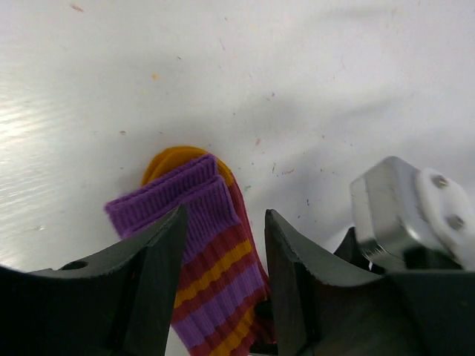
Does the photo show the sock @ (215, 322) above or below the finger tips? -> Below
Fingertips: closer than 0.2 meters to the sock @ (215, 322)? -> Yep
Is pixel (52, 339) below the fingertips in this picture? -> Yep
